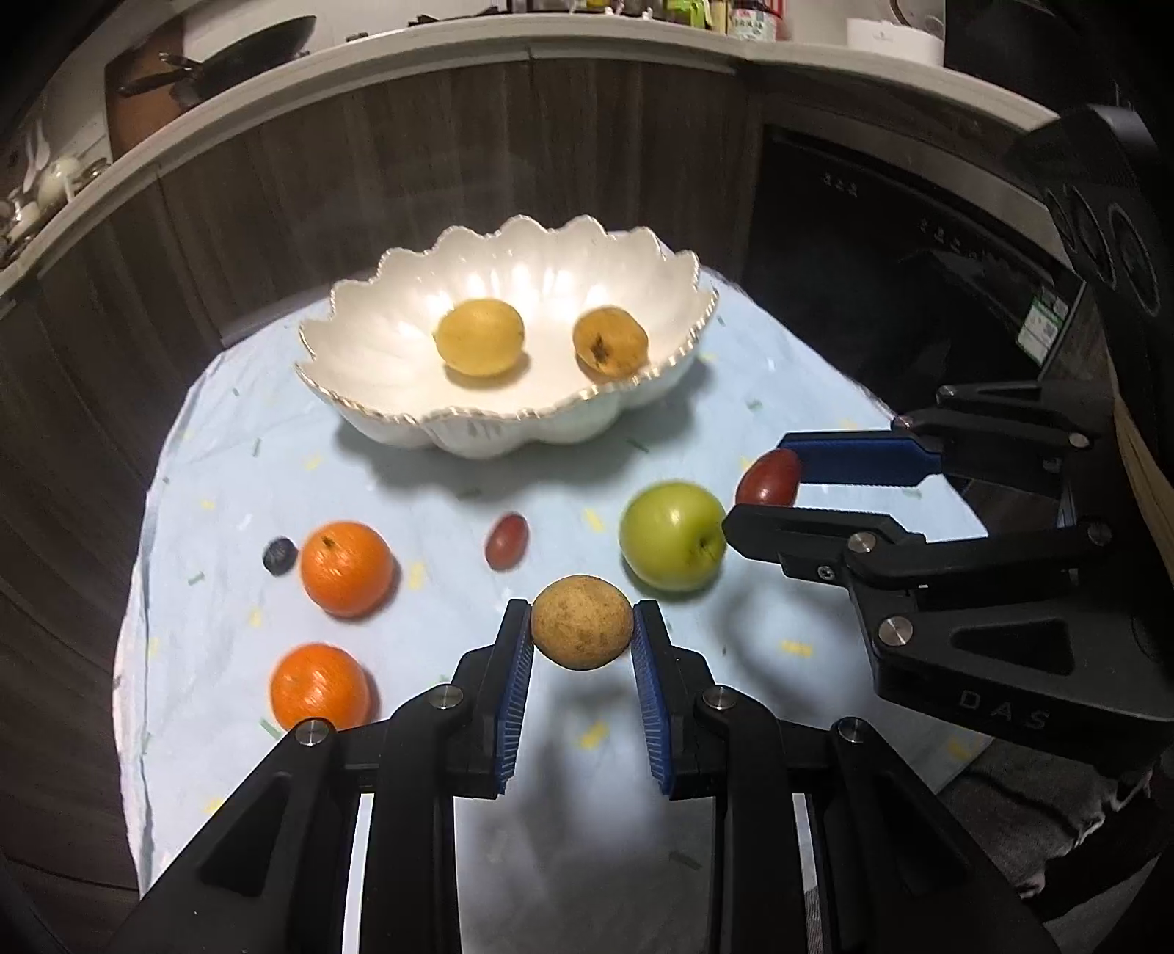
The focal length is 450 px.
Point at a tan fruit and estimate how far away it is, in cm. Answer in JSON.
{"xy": [580, 621], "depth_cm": 10.5}
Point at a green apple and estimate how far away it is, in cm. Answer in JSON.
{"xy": [670, 528], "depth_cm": 17.6}
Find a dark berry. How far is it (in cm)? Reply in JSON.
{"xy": [279, 558], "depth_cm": 20.4}
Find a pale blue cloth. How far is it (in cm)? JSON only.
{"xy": [580, 859], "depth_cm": 12.8}
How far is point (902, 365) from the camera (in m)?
0.51
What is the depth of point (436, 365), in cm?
31.1
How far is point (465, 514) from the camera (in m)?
0.23
